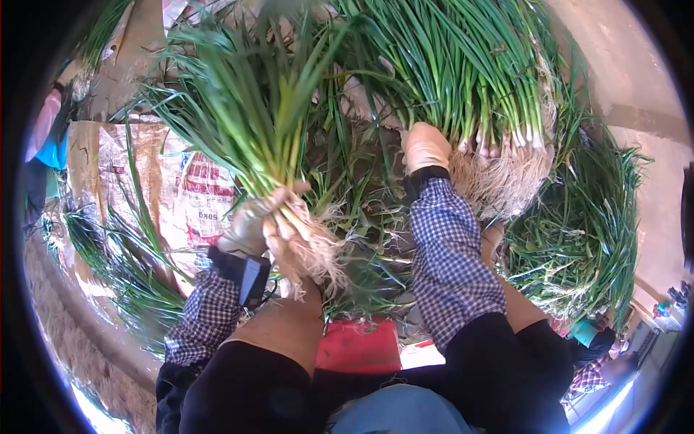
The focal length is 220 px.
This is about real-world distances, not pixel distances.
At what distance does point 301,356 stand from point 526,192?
0.464m

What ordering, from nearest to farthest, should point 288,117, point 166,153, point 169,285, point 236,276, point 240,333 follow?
point 240,333, point 236,276, point 288,117, point 166,153, point 169,285

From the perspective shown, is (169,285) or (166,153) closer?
(166,153)

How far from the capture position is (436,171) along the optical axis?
31.6 centimetres

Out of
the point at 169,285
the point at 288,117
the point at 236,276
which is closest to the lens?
the point at 236,276

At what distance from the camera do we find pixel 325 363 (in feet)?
1.369

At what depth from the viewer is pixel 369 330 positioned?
1.690 ft

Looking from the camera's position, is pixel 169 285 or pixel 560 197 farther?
pixel 560 197

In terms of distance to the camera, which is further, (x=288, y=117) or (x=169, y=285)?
(x=169, y=285)

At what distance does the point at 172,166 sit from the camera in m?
0.366

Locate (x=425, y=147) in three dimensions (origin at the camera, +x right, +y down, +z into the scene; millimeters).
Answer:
(101, -110, 331)

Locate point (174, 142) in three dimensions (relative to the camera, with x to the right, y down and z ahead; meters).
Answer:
(-0.418, -0.169, 0.345)

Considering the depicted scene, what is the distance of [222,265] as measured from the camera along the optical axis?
253 mm

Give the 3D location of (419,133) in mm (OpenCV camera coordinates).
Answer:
(97, -140, 343)

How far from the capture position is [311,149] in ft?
1.407

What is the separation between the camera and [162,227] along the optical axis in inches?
14.94

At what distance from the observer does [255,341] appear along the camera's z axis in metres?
0.193

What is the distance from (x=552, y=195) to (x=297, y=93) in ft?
2.436

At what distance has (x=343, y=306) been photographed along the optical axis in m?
0.472

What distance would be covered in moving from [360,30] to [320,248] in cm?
43.3

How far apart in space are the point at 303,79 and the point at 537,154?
412 millimetres

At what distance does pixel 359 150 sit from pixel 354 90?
0.131 meters

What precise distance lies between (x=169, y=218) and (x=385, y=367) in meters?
0.583
